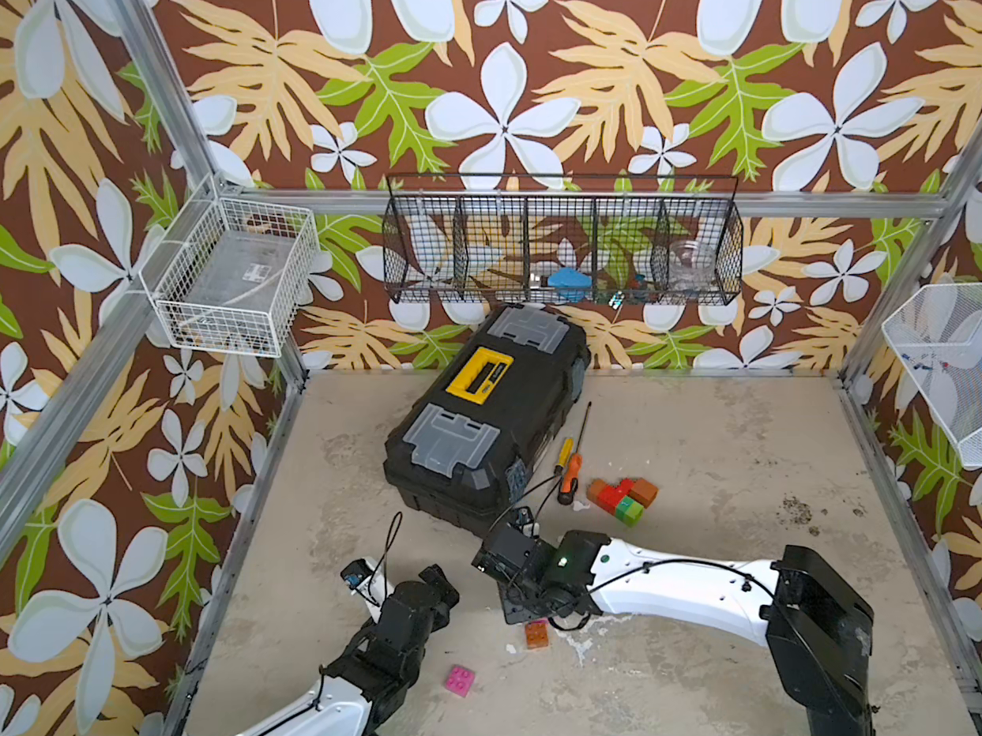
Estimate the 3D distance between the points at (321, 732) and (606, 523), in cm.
57.6
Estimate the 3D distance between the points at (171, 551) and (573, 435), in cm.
68.7
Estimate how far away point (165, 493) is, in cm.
84.7
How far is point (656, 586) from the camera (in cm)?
55.8
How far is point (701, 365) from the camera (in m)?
1.26
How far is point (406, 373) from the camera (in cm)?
127.6
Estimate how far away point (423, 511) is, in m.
1.01
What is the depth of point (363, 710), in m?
0.60
